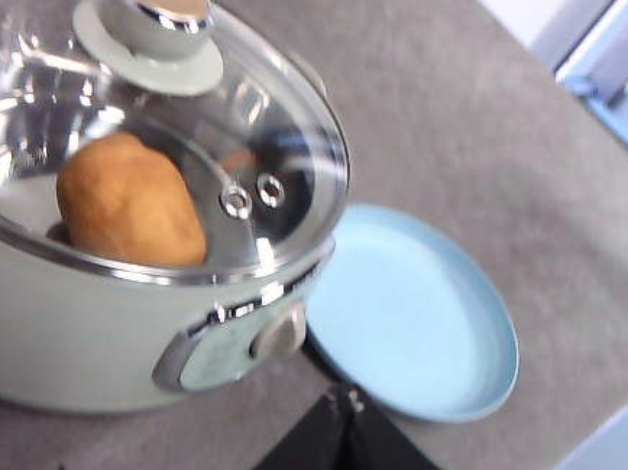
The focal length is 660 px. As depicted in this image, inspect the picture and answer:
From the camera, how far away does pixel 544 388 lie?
538 mm

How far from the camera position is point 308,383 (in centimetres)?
43.8

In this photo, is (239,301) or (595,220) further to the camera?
(595,220)

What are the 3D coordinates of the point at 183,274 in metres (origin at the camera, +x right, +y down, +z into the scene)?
(-0.055, 0.017, 0.279)

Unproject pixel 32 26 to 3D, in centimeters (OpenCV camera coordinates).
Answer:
(-15.2, -11.3, 37.4)

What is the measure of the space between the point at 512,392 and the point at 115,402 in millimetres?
324

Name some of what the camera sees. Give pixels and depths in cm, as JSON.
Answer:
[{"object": "smooth oval potato", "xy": [129, 203], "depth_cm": 33.7}]

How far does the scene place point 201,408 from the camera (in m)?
0.393

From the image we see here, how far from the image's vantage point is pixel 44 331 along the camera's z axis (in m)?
0.284

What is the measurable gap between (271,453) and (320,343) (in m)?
0.341

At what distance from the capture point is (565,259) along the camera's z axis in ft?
2.258

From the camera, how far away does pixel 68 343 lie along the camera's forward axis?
0.289 metres

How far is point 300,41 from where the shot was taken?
743mm

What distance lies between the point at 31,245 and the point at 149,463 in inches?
6.25

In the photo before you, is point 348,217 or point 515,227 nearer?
point 348,217

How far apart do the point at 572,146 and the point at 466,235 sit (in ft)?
1.117

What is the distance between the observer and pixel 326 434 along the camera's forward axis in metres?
0.105

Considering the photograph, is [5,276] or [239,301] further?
[239,301]
